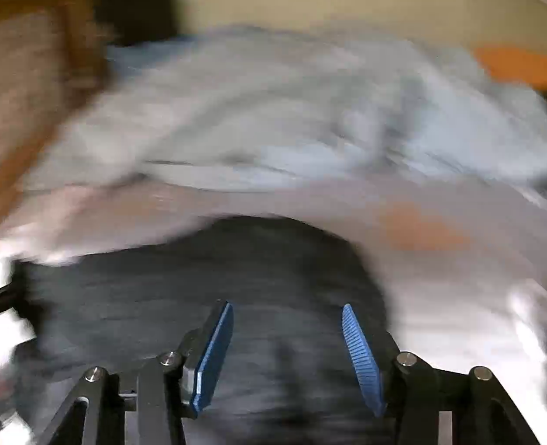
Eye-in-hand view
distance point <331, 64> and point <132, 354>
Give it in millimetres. Looks like 599 millimeters.
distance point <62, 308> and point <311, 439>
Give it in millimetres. Looks like 365 millimeters.
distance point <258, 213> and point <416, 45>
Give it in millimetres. Looks like 534 millimeters.
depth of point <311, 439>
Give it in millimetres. Depth: 150 millimeters.
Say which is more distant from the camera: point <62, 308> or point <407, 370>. Probably point <62, 308>.
